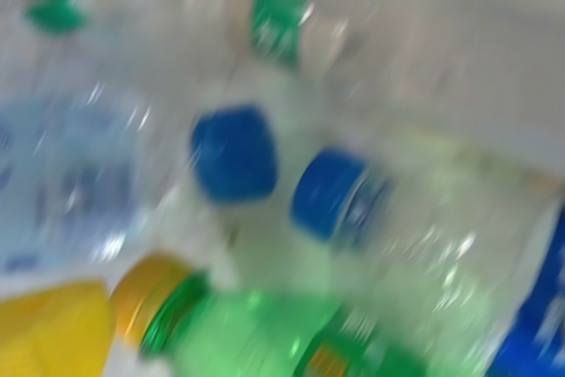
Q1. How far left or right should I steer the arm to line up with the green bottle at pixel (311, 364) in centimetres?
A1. left: 0.7 cm

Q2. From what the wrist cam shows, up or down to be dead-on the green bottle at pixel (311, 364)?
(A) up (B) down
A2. B

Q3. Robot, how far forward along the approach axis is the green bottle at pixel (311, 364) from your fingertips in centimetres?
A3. 1.7 cm

